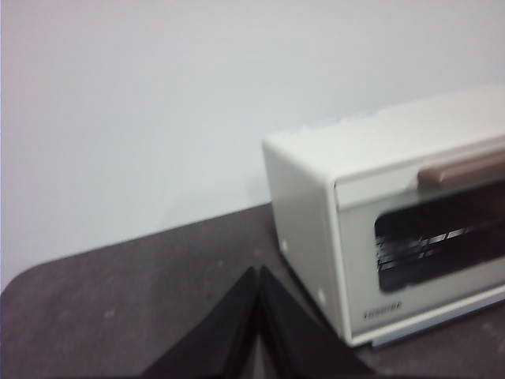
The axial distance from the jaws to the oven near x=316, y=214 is 19 cm.
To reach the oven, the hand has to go right.
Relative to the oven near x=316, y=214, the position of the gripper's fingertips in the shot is lower.
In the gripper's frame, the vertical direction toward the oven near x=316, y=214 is down.
